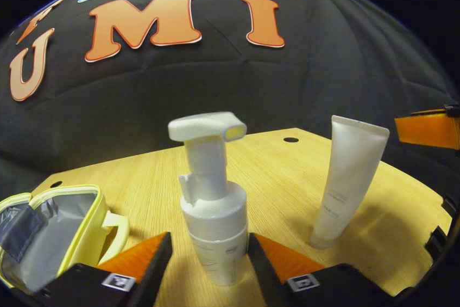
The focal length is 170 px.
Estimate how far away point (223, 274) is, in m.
0.133
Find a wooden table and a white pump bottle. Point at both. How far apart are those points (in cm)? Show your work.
Wooden table: pixel (277, 184), depth ≈ 34.2 cm
White pump bottle: pixel (214, 205), depth ≈ 9.7 cm
Gap in the image plane ≈ 13.9 cm
Depth gap = 34.2 - 9.7 = 24.5 cm
Total distance = √(gap in the image plane² + depth gap²) = √(13.9² + 24.5²) = 28.2 cm
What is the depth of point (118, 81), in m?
0.447
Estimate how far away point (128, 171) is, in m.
0.477
